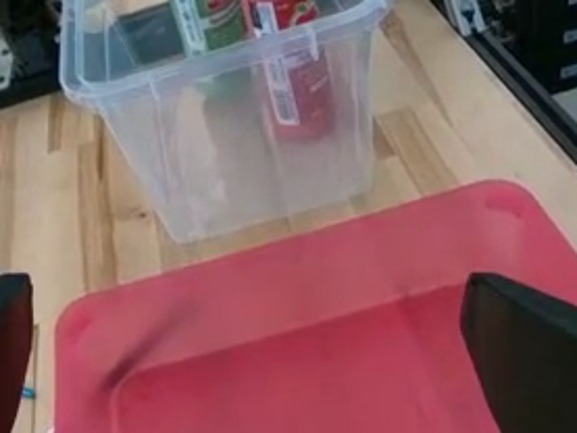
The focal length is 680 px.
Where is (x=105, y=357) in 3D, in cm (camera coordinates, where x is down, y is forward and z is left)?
(8.1, 38.1, 10.6)

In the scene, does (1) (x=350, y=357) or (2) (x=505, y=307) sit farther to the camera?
(1) (x=350, y=357)

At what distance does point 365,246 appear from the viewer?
0.374m

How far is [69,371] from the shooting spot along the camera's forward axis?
0.342 metres

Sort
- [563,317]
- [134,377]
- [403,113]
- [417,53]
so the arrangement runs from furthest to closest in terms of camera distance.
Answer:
[417,53]
[403,113]
[134,377]
[563,317]

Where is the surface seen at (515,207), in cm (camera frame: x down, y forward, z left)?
(-0.5, 36.4, -11.3)

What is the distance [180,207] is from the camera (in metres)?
0.433

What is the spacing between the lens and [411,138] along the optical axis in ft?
1.639

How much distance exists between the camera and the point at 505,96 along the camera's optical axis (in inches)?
20.23

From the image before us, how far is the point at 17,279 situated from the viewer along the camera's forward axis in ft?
0.326

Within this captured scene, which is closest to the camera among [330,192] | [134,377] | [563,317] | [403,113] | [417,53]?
[563,317]

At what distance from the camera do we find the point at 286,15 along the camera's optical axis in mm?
431

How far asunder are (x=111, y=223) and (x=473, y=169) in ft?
0.839

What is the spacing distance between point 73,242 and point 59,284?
38 mm

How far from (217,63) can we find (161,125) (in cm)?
5.5

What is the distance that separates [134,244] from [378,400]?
201 millimetres

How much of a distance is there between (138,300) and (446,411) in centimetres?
16.7

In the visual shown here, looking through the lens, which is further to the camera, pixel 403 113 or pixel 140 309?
pixel 403 113

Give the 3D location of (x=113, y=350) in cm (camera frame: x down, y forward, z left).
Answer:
(7.7, 38.1, 10.1)

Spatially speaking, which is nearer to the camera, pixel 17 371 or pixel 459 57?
pixel 17 371

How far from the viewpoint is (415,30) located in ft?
1.945

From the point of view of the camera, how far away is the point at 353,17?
13.62 inches

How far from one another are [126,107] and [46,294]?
0.550 ft
